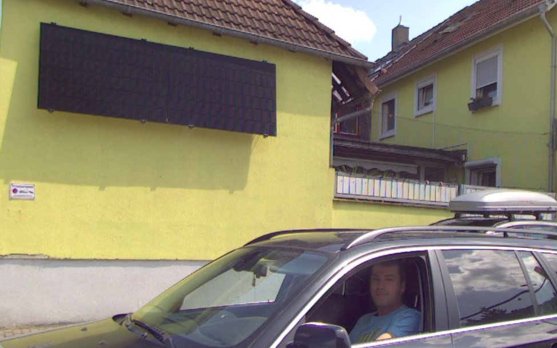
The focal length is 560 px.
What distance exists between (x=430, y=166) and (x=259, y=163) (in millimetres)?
8735

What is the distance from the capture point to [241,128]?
8607 millimetres

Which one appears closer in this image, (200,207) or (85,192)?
(85,192)

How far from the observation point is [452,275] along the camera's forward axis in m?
3.19

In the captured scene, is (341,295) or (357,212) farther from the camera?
(357,212)

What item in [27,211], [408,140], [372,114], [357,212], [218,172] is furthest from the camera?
[372,114]

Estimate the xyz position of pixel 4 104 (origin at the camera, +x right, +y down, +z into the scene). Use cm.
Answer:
(-357, -86, 748)

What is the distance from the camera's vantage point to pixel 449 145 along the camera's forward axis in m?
15.8

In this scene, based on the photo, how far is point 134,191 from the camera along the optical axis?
26.6 feet

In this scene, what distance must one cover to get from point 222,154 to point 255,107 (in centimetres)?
88

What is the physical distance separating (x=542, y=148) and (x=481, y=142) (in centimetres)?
208

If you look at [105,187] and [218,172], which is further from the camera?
[218,172]

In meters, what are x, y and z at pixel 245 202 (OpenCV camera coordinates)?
(-0.52, 0.44, 8.88)

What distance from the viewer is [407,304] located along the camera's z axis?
15.0 feet

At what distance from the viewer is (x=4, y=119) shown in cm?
747

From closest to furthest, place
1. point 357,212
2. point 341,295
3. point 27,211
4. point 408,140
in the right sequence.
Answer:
point 341,295
point 27,211
point 357,212
point 408,140

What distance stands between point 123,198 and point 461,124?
10384 millimetres

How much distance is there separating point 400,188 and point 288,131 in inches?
98.8

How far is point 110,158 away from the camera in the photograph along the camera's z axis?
7993mm

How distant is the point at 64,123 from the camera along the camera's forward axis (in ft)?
25.6

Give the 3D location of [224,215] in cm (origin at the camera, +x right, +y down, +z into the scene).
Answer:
(-84, 63, 869)

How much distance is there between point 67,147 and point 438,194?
22.0 ft

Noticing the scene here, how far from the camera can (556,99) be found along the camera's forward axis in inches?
487
